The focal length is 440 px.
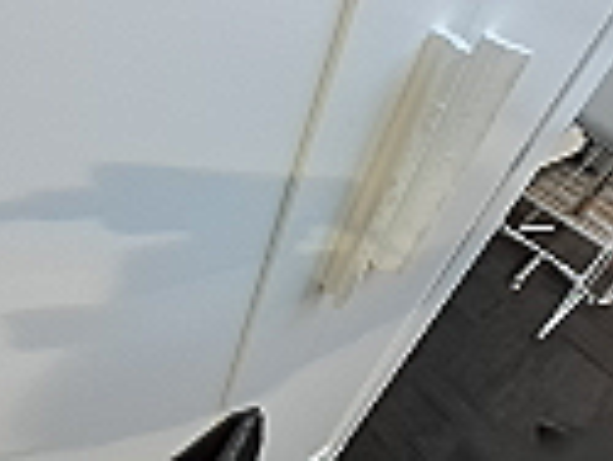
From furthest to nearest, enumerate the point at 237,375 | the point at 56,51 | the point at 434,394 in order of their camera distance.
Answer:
1. the point at 434,394
2. the point at 237,375
3. the point at 56,51

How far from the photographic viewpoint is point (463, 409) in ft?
4.539

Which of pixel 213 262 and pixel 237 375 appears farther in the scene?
pixel 237 375

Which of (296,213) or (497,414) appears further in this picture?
(497,414)

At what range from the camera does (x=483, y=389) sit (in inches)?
57.75

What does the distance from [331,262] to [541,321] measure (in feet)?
5.905

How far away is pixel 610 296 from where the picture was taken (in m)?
2.068

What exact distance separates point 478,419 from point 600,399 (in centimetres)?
55.1

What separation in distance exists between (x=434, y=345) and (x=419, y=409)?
0.920 feet

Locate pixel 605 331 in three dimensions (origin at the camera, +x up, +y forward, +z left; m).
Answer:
(-0.437, 1.870, -1.299)

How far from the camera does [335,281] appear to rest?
0.353 metres

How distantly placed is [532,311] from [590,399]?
1.354ft

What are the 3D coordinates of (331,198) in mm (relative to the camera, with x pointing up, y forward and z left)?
(22, 302, -17)

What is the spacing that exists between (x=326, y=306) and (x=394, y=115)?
0.218m

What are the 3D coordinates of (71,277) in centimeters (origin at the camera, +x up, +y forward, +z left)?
(-2.1, 20.2, 10.8)

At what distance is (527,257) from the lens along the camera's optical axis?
2.181 metres

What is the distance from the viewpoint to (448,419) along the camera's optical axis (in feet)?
4.411

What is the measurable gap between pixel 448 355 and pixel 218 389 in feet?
4.351

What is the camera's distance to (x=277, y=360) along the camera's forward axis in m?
0.446

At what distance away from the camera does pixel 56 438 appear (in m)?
0.278

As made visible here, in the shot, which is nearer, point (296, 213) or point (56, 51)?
point (56, 51)

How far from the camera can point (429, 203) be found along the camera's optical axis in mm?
352

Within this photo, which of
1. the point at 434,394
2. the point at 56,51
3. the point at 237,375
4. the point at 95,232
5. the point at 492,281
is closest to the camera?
the point at 56,51
